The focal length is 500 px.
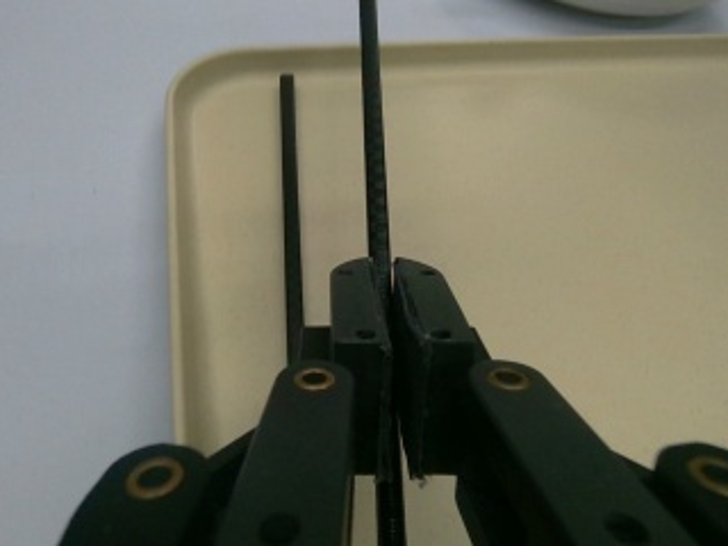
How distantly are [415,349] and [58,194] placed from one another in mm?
144

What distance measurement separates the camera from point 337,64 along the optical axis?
220 millimetres

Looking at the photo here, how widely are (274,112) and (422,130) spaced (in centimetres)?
6.1

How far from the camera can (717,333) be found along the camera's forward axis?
16.7cm

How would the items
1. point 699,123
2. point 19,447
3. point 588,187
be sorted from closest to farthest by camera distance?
point 19,447 < point 588,187 < point 699,123

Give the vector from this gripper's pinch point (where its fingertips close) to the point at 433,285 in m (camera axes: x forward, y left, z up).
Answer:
(-0.025, -0.010, 0.005)

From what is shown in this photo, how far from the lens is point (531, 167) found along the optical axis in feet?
0.657

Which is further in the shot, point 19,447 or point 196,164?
point 196,164

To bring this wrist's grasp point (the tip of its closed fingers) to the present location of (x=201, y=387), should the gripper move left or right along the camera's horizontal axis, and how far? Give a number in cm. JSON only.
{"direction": "left", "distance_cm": 4.6}

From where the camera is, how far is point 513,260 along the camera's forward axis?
0.559 feet

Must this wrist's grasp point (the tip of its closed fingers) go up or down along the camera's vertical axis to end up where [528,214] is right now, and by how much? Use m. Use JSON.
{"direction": "up", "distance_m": 0.029}

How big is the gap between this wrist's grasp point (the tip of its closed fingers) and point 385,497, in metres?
0.042

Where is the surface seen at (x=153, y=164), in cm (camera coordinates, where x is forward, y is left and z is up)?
(17.5, 7.7, 3.9)

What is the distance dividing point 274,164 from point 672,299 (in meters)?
0.145

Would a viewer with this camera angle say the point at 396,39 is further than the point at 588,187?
Yes

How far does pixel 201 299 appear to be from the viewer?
144mm

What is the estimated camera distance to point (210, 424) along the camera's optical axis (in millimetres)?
127

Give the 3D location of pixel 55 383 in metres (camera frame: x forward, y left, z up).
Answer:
(0.125, 0.082, -0.029)

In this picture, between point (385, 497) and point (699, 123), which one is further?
point (699, 123)

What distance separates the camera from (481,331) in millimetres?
153

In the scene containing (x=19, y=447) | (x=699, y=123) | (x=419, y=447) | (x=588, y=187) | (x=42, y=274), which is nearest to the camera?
(x=419, y=447)

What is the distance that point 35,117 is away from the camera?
0.592 ft

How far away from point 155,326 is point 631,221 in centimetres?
17.1

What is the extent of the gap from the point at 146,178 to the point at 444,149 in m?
0.114

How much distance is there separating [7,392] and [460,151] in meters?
0.172

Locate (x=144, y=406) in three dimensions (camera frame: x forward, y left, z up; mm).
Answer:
(126, 58, -35)

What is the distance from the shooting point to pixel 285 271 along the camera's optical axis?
154mm
